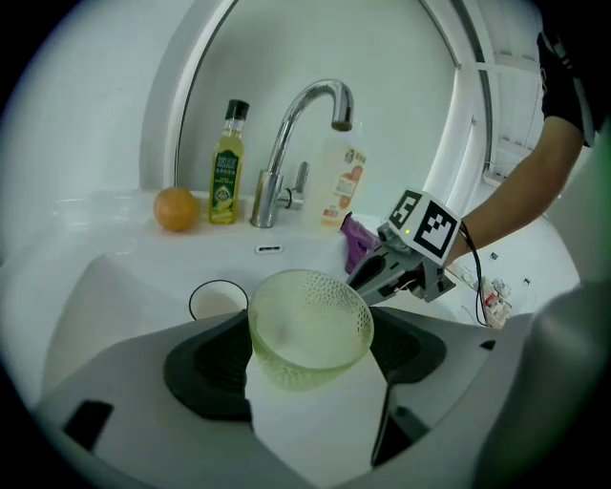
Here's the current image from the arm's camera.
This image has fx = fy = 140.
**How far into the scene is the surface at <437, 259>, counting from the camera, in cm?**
around 13.4 centimeters

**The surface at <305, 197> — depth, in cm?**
around 31.6 centimeters

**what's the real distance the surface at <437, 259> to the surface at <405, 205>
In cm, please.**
around 8.4 centimeters

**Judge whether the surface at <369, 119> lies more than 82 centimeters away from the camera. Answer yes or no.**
no

